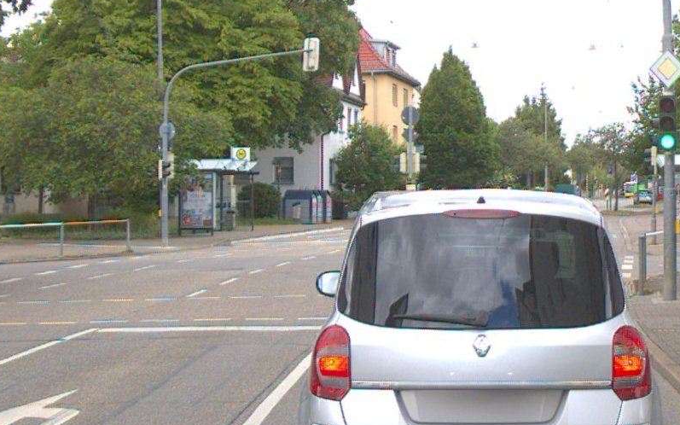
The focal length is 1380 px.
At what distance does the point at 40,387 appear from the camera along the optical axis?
1208cm

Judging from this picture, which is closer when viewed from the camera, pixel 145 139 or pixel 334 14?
pixel 145 139

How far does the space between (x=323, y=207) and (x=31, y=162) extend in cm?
2327

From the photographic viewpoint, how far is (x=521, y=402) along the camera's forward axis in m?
5.85

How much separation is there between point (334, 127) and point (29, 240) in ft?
89.3

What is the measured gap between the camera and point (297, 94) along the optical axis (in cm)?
6495

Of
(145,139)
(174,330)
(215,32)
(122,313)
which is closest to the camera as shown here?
(174,330)

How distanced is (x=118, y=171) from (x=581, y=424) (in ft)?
145

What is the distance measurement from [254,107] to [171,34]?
4.74 m

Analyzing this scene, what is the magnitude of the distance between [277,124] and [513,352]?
5954 cm

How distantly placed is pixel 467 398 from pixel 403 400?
0.92ft

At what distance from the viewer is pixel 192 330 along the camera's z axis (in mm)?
16957

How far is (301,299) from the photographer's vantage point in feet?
70.9

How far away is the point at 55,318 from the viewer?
64.8 ft

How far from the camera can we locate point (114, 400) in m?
11.1

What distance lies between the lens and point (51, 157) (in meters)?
50.2

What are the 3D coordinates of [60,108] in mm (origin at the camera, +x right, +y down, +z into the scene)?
(-10248, -3662, 52262)

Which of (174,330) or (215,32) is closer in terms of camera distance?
(174,330)

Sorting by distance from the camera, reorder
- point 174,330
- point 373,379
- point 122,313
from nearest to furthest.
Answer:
point 373,379 < point 174,330 < point 122,313

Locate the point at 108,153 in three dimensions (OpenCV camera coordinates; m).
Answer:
(-8.06, -2.00, 49.68)

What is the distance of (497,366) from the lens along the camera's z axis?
227 inches

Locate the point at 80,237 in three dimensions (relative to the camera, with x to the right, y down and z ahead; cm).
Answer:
(-914, 85, 5020)
